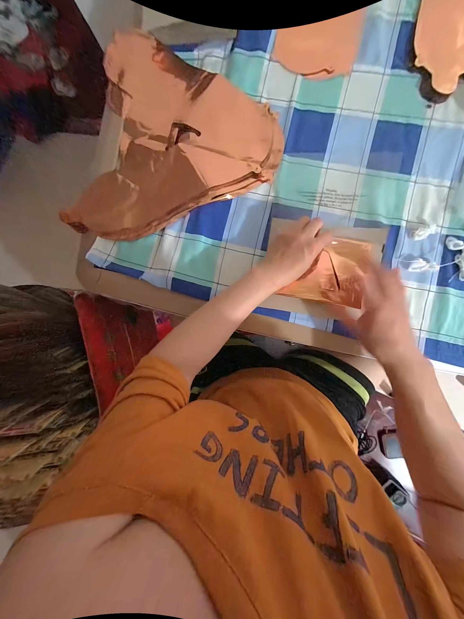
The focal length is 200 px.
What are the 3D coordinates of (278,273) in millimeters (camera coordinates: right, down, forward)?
(71, -55, 299)

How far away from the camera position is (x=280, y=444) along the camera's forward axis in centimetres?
27.5

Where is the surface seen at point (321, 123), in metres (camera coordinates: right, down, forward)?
(0.159, -0.332, 0.352)

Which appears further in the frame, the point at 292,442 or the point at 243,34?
the point at 243,34

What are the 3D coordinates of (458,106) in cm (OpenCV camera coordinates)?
(38.1, -34.1, 33.2)

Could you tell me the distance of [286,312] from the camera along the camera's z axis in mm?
349

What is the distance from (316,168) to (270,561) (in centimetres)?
50.2

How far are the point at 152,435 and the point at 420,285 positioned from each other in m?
0.451

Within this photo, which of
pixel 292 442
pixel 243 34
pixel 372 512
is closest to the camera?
pixel 372 512

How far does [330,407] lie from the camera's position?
413mm

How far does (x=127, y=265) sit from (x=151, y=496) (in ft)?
1.165

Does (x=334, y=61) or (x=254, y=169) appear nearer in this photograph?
(x=254, y=169)

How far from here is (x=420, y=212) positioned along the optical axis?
0.333 m

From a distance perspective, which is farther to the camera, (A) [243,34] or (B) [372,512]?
(A) [243,34]

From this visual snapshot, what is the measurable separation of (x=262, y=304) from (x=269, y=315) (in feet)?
0.079

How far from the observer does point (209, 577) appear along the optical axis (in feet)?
0.448

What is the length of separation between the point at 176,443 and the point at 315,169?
18.44 inches

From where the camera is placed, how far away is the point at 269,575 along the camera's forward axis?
14.0 cm

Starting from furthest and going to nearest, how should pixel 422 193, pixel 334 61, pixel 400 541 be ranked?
pixel 334 61 → pixel 422 193 → pixel 400 541

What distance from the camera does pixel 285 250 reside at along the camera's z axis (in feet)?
0.964

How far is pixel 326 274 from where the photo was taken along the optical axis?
13.33 inches

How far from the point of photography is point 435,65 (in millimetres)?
327

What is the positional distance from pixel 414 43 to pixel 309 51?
41.0cm
